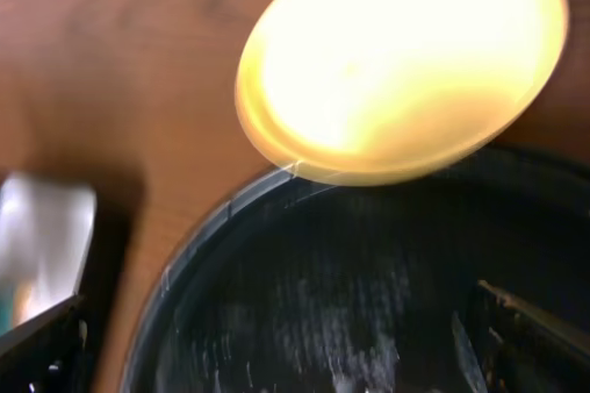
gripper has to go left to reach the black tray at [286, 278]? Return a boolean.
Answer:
False
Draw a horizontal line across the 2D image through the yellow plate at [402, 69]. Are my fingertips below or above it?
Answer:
Below
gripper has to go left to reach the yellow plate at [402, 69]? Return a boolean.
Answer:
False
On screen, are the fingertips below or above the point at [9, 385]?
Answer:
Above
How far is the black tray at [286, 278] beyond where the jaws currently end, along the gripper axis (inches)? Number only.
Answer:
4.9
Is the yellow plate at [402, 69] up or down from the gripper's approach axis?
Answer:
up
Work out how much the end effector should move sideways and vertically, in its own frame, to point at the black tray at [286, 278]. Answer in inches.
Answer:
right by 0.4, down by 3.4
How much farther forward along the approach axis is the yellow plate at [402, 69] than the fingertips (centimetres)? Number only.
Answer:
18.1
